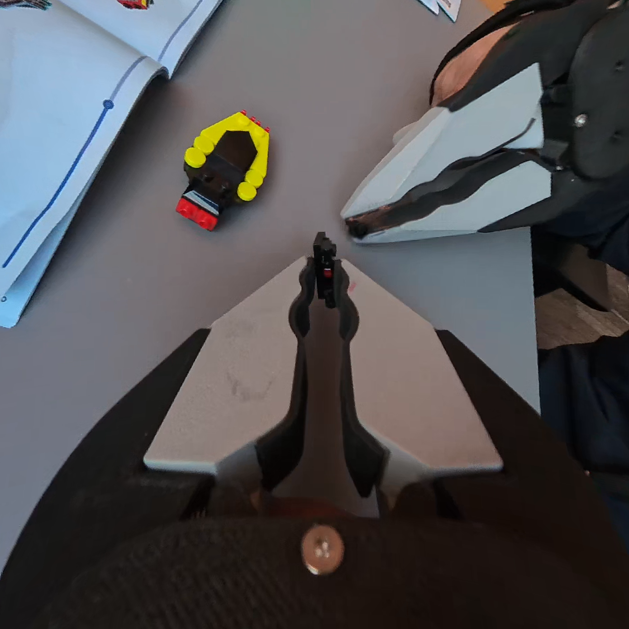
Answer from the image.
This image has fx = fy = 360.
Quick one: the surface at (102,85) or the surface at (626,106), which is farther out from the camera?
the surface at (626,106)

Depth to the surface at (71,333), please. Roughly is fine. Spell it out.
twelve centimetres

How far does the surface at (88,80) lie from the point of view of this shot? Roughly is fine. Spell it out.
twelve centimetres

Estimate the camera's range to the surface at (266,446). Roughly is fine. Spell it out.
seven centimetres

